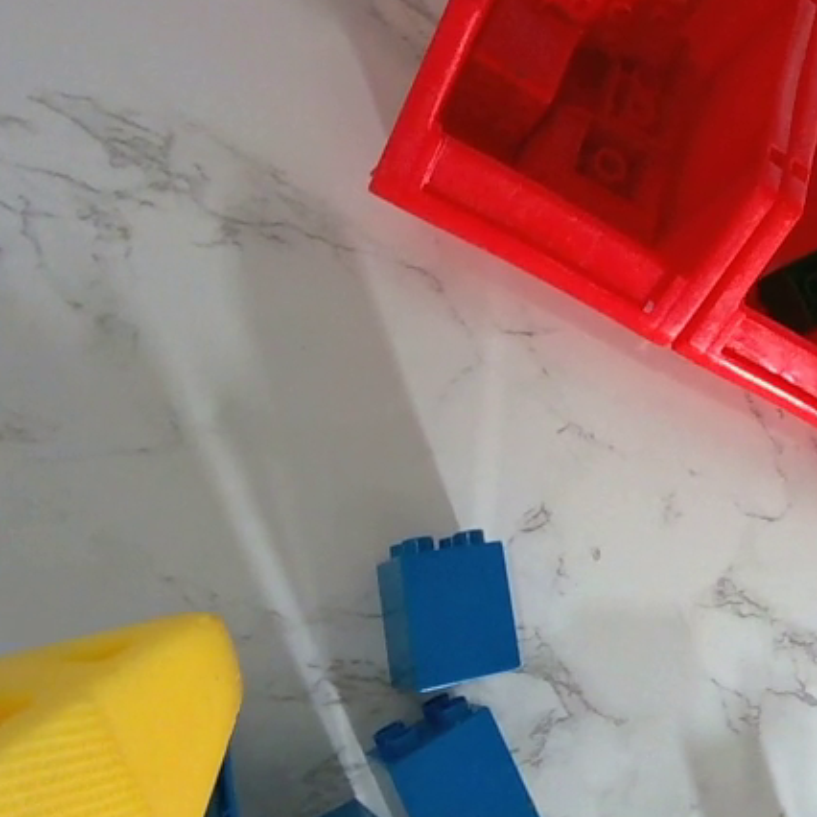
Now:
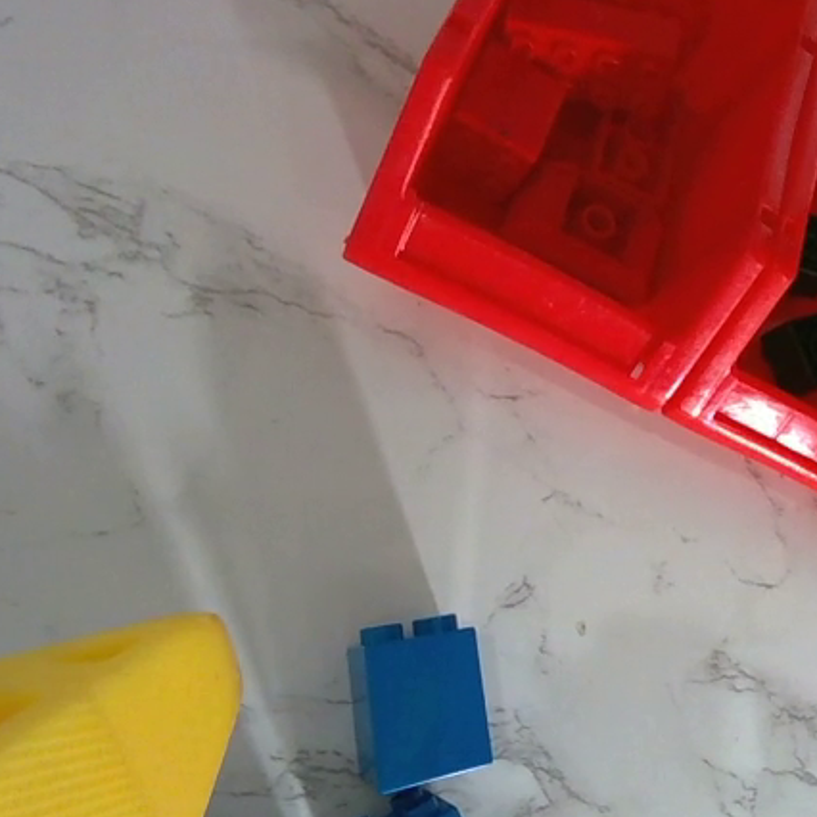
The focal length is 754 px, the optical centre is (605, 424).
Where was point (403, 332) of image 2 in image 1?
[423, 268]
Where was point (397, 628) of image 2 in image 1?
[428, 540]
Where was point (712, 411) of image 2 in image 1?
[720, 346]
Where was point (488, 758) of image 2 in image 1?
[517, 662]
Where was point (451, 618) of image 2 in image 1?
[479, 532]
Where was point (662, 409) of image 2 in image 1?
[672, 344]
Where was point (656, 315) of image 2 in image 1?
[667, 253]
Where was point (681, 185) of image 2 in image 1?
[687, 132]
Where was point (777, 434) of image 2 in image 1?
[781, 370]
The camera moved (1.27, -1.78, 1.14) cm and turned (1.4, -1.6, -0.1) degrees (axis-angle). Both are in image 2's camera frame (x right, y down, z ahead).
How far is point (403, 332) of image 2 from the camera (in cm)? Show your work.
In image 1: (423, 268)
Lens distortion: small
Without the rotation = (423, 268) rotated by (-1.4, 1.6, 0.1) degrees = (446, 288)
Disparity in y = 288 − 332 = -44 px
Pixels from centre = 288 − 424 = -136 px
Depth = (focal length × move down − pixels from centre × move ahead) ÷ disparity = (754 × (-1.78) − (-136) × 1.14) ÷ (-44) = (-1342.12 − (-155.04)) ÷ (-44) = -1187.08 ÷ (-44) = 27.0 cm
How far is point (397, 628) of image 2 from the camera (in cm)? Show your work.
In image 1: (428, 540)
Lens distortion: small
Without the rotation = (428, 540) rotated by (-1.4, 1.6, 0.1) degrees = (449, 558)
Disparity in y = 558 − 628 = -70 px
Pixels from centre = 558 − 424 = 134 px
Depth = (focal length × move down − pixels from centre × move ahead) ÷ disparity = (754 × (-1.78) − 134 × 1.14) ÷ (-70) = (-1342.12 − 152.76) ÷ (-70) = -1494.88 ÷ (-70) = 21.4 cm
